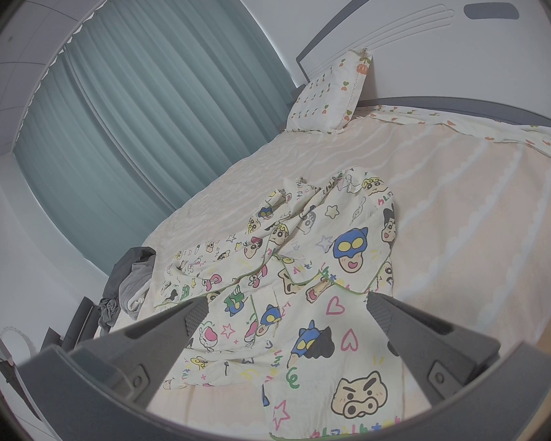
<question>Let me know the depth of the point at (x=143, y=129). A rough figure will do.</question>
<answer>119 centimeters</answer>
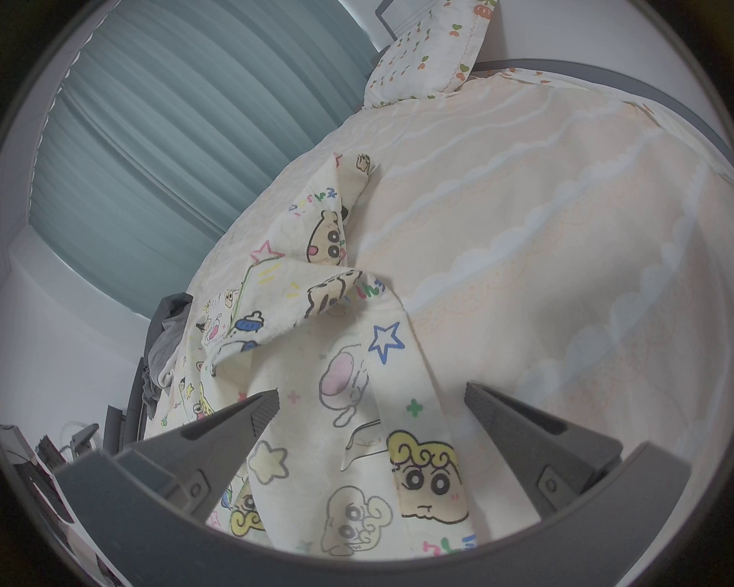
<question>Let me know the depth of the point at (x=349, y=303). A rough figure will do.</question>
<answer>13 centimeters</answer>
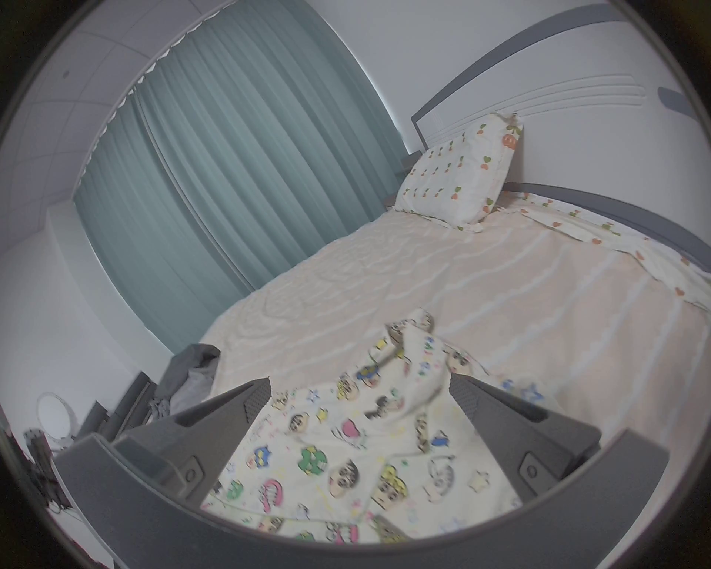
<question>Let me know the depth of the point at (x=413, y=187). A rough figure will do.</question>
<answer>81 centimeters</answer>
